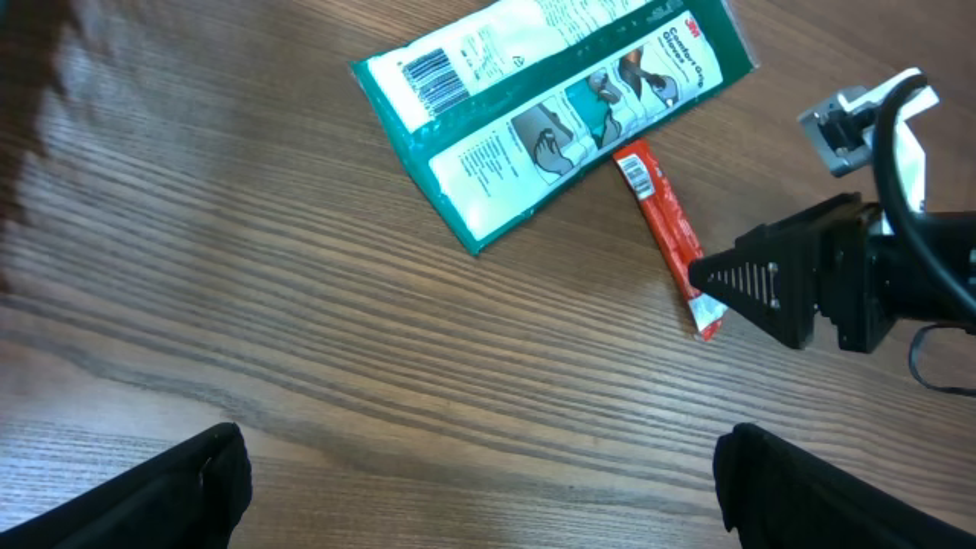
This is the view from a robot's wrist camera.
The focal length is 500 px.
If this image were rotated 180 degrees, which side of the gripper would the pouch be on, right or left?
=> Left.
Suppose the image is cut in two down the middle and only the right piece is saved. Is the packet at [664, 235] in the saved piece?
=> Yes.
To set a sponge in the opposite half of the image from the packet at [664, 235], should the robot put it in the left or right half?
=> Left.
